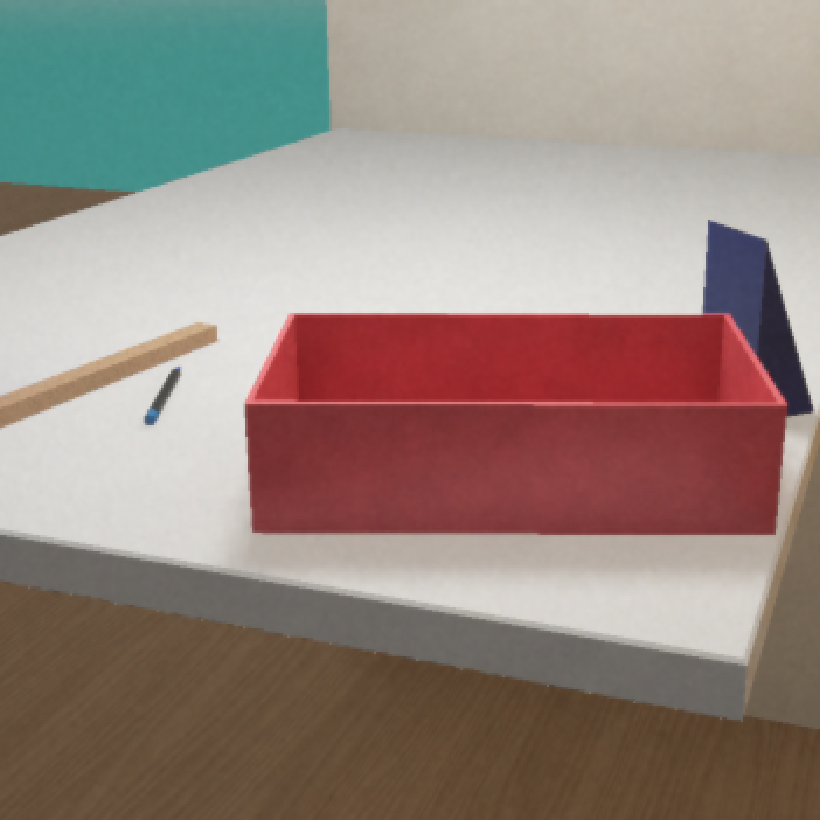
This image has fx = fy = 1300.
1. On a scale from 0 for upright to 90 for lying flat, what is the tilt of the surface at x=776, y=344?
Approximately 0°
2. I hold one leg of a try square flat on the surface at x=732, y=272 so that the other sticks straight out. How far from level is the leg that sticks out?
Approximately 0°
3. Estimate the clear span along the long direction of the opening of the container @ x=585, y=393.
Approximately 9.8 in
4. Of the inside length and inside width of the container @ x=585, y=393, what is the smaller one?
Approximately 5.8 in
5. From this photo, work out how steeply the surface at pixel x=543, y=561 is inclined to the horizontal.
Approximately 0°
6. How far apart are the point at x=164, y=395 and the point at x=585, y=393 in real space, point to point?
Approximately 10.2 in
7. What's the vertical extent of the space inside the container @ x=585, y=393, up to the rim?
Approximately 2.5 in
